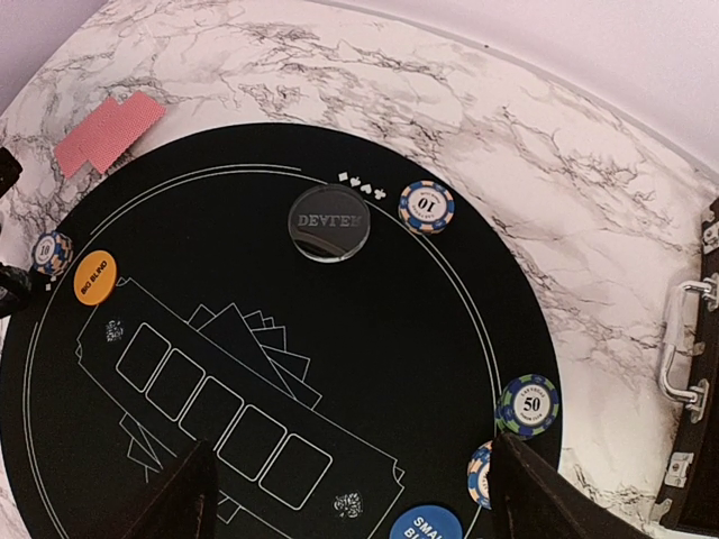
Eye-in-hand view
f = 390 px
**Quick one, camera's view: which side of the blue button at <425, 521> is farther from the gripper, left or right?**
right

**To correct an aim that landed on the orange button at <96, 275> when the blue button at <425, 521> was the target, which way in the image should it move, right or left?**
right

**Suppose a robot drags the orange button at <96, 275> a little to the right. Relative to the image, is that away from the centre or toward the centre?**
toward the centre

